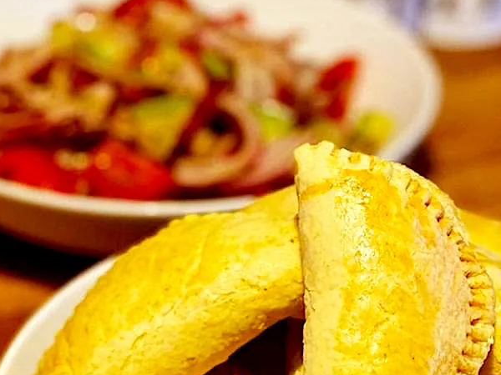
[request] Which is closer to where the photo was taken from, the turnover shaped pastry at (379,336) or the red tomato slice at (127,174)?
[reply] The turnover shaped pastry
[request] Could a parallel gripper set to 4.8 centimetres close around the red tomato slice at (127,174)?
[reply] Yes
